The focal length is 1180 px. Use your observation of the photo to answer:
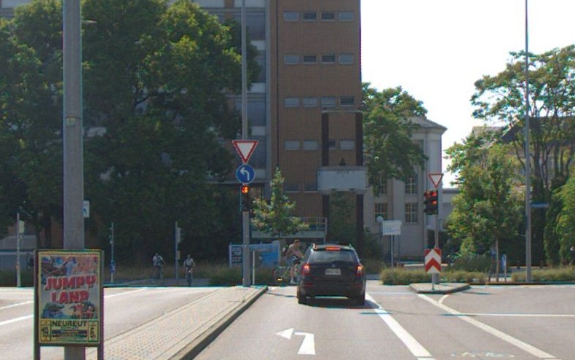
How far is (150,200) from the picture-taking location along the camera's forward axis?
249 feet

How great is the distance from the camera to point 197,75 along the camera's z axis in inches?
3073

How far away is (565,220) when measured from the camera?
70.2 meters

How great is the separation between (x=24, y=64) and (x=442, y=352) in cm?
6300

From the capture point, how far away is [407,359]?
51.4ft

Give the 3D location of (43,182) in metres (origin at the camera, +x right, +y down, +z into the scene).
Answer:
(-15.10, 0.18, 73.33)

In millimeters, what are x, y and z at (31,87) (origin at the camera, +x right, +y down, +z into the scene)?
(-16551, -5653, 77115)

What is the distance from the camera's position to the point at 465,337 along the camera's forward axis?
1964 cm

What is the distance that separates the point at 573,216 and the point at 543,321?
46820mm

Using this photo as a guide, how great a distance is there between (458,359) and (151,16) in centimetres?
6351

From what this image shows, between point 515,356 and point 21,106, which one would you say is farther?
point 21,106

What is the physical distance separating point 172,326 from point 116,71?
5790 centimetres

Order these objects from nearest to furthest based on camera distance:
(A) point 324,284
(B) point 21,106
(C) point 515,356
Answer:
(C) point 515,356 < (A) point 324,284 < (B) point 21,106

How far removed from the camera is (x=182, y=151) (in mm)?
78836

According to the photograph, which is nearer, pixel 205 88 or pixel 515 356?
pixel 515 356

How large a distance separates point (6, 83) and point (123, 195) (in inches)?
393

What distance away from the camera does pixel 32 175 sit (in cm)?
7353

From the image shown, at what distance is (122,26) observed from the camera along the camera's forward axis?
77174 millimetres

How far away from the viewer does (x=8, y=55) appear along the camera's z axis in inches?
2983

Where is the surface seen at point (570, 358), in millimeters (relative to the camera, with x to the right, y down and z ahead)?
(3870, 2324, 15882)

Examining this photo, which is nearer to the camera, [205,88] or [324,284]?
[324,284]

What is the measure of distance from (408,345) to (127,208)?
59.0 meters

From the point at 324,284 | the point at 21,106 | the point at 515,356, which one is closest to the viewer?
the point at 515,356
